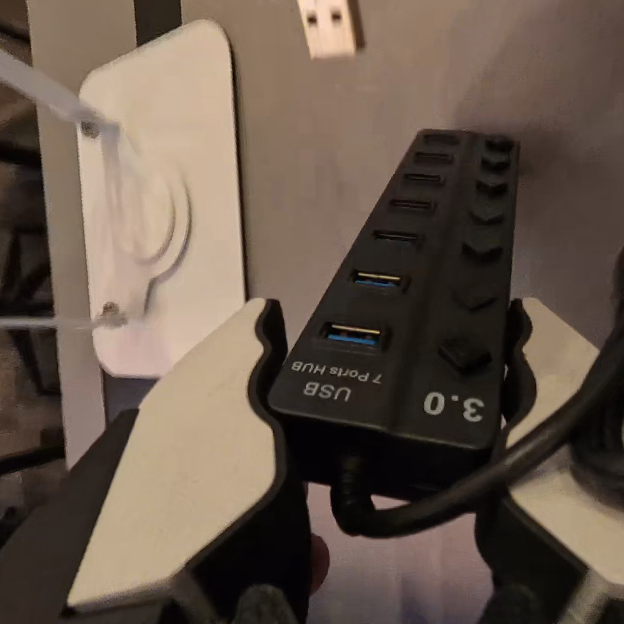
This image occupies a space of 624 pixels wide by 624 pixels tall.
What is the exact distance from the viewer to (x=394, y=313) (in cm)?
10.7

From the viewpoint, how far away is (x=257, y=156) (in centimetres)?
31.0

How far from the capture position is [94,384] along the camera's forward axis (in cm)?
42.8

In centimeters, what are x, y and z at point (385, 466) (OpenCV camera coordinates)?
(1.5, 2.9, 8.6)

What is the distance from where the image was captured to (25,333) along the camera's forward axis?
189.2 centimetres

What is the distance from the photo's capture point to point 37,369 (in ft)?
6.390

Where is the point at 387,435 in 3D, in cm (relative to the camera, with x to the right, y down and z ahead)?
(1.4, 2.2, 8.2)

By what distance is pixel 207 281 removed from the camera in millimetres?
336

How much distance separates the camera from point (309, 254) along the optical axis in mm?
287

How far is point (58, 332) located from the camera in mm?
458

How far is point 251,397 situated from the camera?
0.307 ft

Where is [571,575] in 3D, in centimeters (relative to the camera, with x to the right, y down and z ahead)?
(3.4, 3.5, 5.5)
